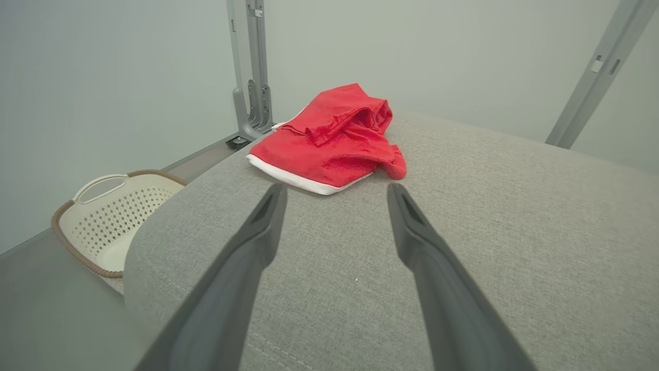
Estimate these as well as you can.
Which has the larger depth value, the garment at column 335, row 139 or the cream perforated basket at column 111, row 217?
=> Looks like the cream perforated basket.
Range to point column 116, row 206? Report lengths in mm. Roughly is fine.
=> Roughly 599 millimetres from the viewpoint.
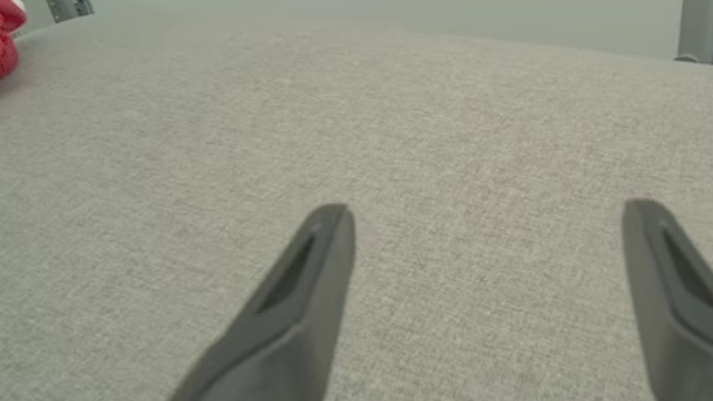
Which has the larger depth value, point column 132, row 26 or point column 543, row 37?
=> Looks like point column 543, row 37.
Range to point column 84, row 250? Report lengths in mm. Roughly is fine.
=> Roughly 321 millimetres from the viewpoint.
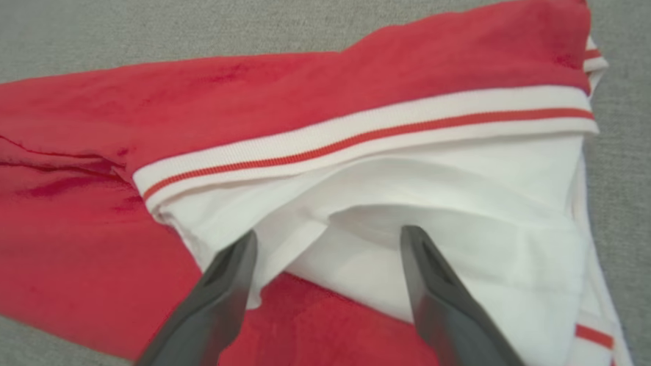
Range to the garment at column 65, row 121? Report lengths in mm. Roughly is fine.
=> Roughly 175 millimetres from the viewpoint.
